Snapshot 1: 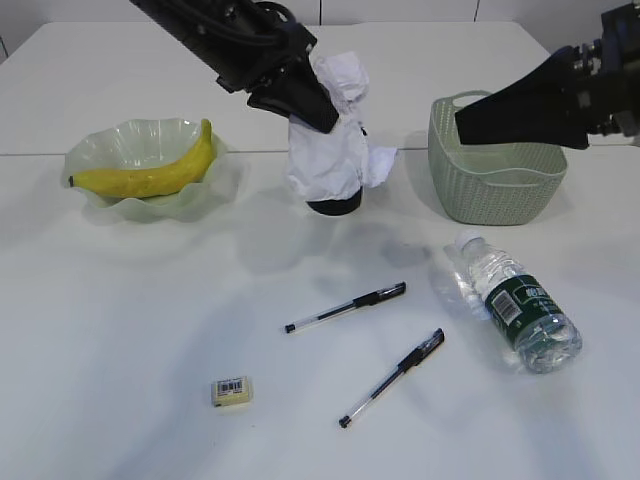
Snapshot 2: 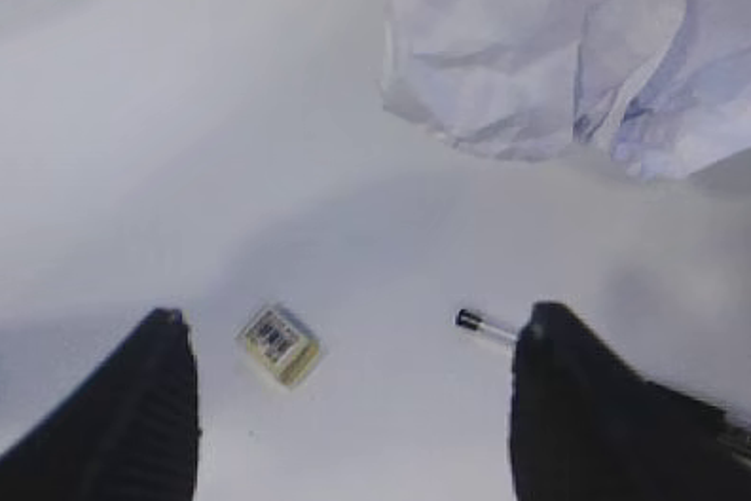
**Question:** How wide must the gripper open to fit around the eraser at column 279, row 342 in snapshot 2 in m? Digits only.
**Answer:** 0.036

